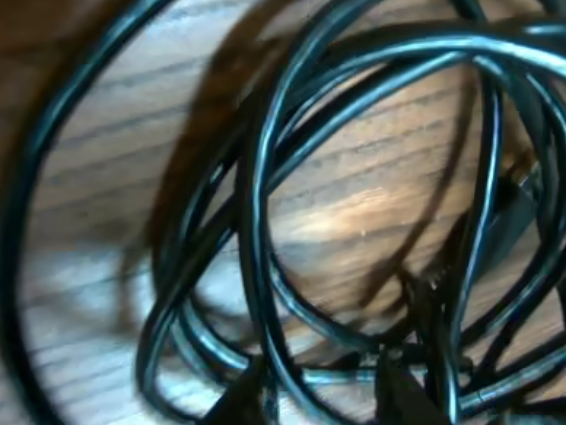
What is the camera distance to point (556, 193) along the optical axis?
0.129m

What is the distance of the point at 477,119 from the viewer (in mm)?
116

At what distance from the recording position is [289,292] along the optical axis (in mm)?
116

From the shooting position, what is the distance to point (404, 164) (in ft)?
0.374

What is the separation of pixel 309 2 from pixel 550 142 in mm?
78

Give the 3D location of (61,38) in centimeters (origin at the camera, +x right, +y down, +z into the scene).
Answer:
(-3.3, -2.6, 7.6)

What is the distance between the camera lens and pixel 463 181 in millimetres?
125

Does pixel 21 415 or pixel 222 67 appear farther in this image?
pixel 21 415

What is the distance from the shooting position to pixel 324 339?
0.136 meters

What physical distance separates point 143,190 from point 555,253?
12.1 cm

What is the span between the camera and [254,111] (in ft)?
0.269

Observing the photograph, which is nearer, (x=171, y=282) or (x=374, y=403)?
(x=171, y=282)

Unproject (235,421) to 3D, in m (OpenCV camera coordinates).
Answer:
(-0.006, 0.029, 0.067)

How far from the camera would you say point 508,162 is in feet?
0.420

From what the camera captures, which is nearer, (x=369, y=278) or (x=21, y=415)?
(x=21, y=415)

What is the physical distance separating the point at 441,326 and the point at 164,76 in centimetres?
9.4

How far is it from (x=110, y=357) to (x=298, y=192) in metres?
0.056

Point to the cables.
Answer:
(253, 225)
